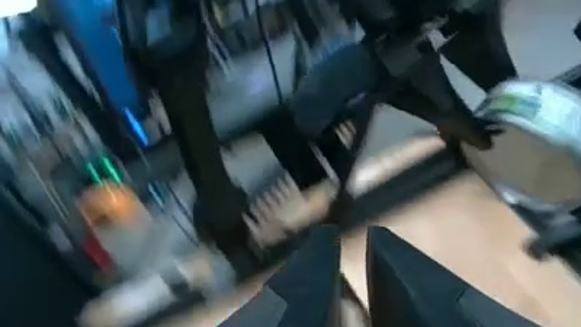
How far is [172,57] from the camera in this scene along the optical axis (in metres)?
0.471

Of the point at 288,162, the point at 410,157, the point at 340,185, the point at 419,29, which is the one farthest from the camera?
the point at 288,162

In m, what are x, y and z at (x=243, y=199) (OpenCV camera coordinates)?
(-0.066, 0.051, 0.666)

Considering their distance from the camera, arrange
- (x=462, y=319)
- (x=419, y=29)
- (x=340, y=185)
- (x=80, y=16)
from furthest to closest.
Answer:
1. (x=80, y=16)
2. (x=340, y=185)
3. (x=419, y=29)
4. (x=462, y=319)

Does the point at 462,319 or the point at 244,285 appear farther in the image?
the point at 244,285

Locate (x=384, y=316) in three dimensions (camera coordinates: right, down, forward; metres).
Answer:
(0.019, 0.030, 0.093)

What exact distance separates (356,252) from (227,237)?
0.611 ft

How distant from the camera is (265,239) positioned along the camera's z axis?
30.84 inches

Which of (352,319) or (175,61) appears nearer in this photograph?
(175,61)

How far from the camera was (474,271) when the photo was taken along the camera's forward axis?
0.522 metres

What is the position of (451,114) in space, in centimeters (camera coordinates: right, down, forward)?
(9.8, -3.0, 28.4)

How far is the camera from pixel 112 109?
99.4 centimetres

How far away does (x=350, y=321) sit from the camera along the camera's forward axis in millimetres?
555

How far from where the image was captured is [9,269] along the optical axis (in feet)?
5.816

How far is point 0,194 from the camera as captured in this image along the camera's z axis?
5.843 ft

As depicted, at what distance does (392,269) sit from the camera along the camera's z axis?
0.276ft

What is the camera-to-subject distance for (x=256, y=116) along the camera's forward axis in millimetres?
1057

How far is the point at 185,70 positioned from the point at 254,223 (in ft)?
1.307

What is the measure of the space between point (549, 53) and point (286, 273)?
9.899 feet

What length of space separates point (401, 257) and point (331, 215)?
0.639m

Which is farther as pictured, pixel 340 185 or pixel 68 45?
pixel 68 45

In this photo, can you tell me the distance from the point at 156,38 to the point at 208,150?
166 mm

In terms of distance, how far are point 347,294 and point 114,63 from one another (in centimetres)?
65.7
